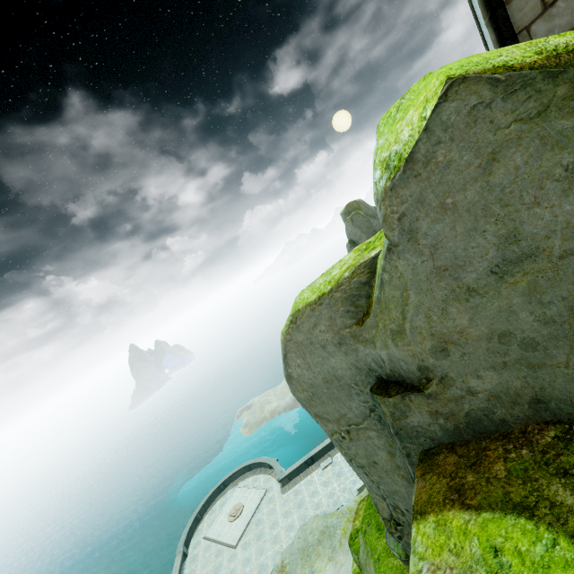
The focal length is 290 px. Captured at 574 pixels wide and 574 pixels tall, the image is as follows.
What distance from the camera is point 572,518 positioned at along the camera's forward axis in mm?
1417

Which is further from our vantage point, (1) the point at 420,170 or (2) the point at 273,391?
(2) the point at 273,391

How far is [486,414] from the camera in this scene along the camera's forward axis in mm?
2094

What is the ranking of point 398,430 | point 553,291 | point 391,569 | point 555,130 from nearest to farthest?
point 555,130, point 553,291, point 398,430, point 391,569

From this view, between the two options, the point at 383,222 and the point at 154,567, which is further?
the point at 154,567

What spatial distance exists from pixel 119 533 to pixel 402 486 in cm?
10735

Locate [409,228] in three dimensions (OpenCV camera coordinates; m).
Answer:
(0.90, -0.43, 2.12)

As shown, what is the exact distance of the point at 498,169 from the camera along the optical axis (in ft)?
5.68

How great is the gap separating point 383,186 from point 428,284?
0.82 metres

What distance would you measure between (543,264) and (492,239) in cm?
30

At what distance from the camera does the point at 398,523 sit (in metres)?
3.68

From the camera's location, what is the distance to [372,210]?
26031 mm

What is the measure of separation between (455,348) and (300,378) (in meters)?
2.02

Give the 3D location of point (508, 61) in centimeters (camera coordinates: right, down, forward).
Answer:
(132, -135, 172)

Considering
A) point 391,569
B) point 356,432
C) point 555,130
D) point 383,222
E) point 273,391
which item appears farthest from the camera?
point 273,391

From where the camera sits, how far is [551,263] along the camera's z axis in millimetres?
1704

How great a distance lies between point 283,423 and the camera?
6419cm

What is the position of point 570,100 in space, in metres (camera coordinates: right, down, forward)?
(1.49, -0.98, 1.50)

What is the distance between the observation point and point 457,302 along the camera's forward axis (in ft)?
6.72

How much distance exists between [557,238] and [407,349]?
1198mm

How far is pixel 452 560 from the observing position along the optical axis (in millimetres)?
1595

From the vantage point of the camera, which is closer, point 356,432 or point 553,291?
point 553,291

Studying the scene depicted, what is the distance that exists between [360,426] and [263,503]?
33131 millimetres
